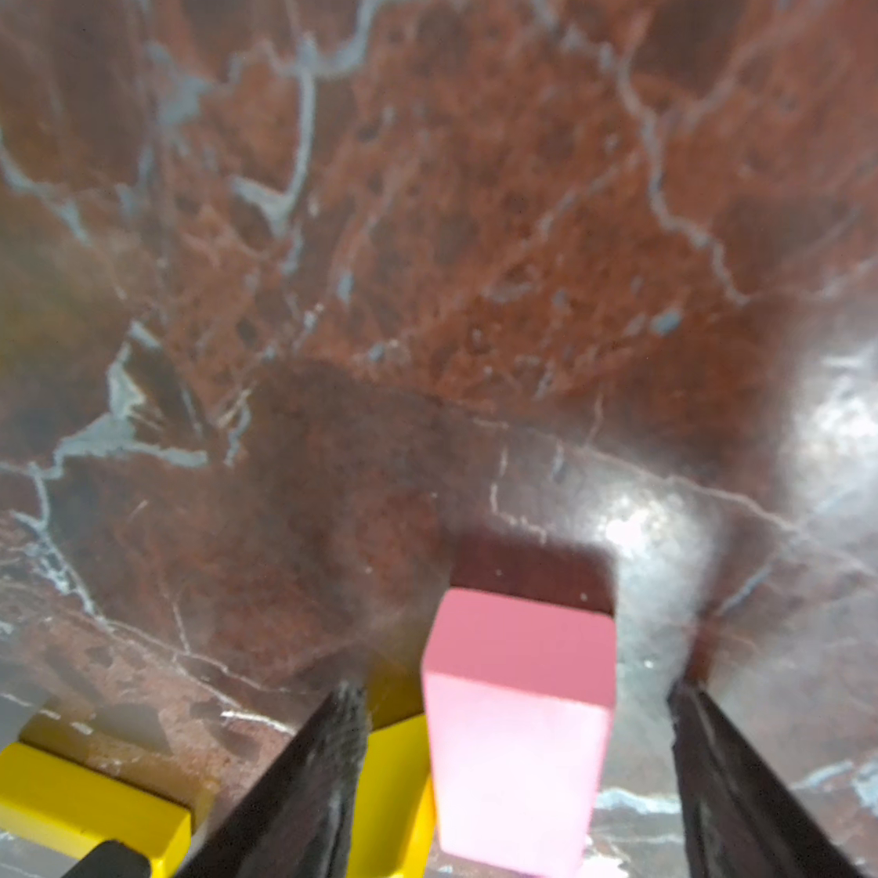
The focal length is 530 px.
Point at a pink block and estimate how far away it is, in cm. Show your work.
Pixel: (518, 664)
Endpoints: (427, 717), (605, 751)
Apparent span = √((605 - 427)² + (751 - 717)²) = 181 px
Real span ≈ 2.9 cm
Distance = focal length × real span / apparent span = 530 × 2.9 / 181 = 8.5 cm
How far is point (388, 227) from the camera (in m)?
0.061
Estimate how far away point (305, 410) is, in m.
0.077
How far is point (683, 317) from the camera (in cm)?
6.0
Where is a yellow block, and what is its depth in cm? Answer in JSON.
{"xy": [42, 797], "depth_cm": 15.9}
